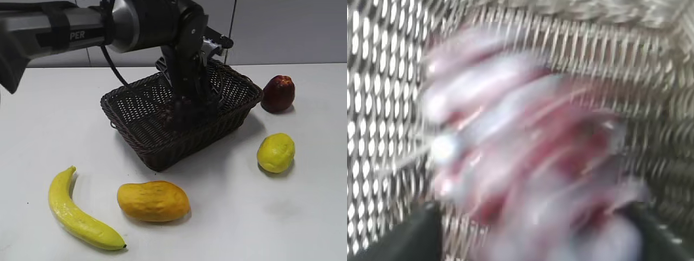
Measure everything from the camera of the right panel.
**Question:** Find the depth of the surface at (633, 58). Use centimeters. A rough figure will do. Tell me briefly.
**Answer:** The distance between the lens and the surface at (633, 58) is 21 centimeters.

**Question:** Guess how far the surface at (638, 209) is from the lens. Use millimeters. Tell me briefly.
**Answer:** The distance from the camera to the surface at (638, 209) is 108 millimeters.

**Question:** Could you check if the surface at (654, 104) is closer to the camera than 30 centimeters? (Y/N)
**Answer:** Y

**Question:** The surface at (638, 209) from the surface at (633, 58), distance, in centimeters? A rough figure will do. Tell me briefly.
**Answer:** The surface at (638, 209) and the surface at (633, 58) are 12 centimeters apart.

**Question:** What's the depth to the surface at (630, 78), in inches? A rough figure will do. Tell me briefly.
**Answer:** The camera is separated from the surface at (630, 78) by 8 inches.

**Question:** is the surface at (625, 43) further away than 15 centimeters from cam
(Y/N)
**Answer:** Y

